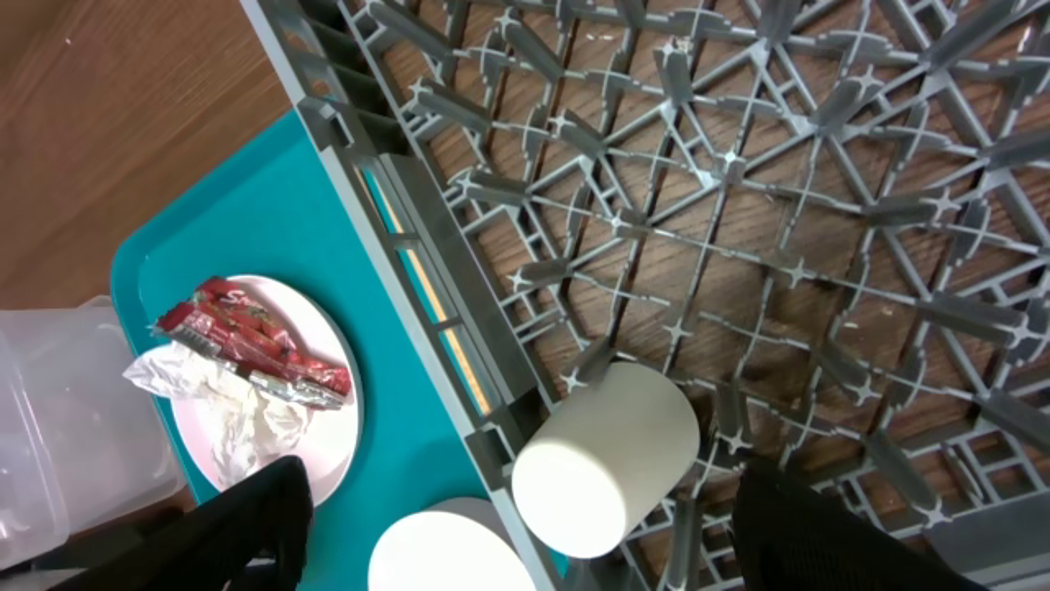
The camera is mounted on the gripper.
> Suppose the picture is shown in a mirror. Does the grey dish rack at (788, 181) then appear on the right?
no
> Once the photo is flipped left to right, which side of the frame holds the pale plate at (312, 435), right or left?
right
